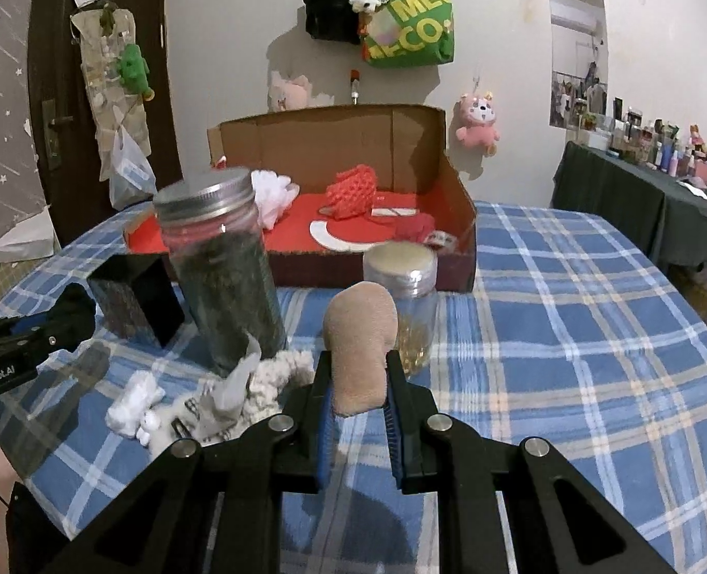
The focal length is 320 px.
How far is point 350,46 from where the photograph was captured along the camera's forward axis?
101.1cm

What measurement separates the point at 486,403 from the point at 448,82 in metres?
1.266

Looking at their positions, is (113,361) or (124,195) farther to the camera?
(124,195)

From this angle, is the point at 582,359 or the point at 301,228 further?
the point at 301,228

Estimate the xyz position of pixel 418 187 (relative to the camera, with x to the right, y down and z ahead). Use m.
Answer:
(0.101, -0.154, 0.469)

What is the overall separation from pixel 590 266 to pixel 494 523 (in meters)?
0.348

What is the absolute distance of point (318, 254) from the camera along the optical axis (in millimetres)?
252

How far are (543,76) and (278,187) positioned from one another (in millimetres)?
1256

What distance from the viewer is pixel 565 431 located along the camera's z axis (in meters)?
0.144

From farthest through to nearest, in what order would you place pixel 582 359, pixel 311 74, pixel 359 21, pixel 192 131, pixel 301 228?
1. pixel 192 131
2. pixel 311 74
3. pixel 359 21
4. pixel 301 228
5. pixel 582 359

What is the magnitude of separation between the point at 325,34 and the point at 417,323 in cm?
120.5

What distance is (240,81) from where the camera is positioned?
115.0cm

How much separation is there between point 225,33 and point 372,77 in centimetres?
72.3

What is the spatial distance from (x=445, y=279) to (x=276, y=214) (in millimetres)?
222

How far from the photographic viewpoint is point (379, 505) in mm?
128

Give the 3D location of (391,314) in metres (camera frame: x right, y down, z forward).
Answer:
(0.014, 0.010, 0.119)

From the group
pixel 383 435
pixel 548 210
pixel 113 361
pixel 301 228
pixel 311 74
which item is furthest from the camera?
pixel 311 74

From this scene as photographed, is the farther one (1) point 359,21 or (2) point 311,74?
(2) point 311,74

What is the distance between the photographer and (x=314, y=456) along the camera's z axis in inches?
2.63

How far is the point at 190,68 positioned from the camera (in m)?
1.122

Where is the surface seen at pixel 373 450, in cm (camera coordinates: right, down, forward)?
(1.0, 8.8, 15.5)

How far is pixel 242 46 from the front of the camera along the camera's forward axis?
3.445 ft

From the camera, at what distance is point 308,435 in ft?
0.238
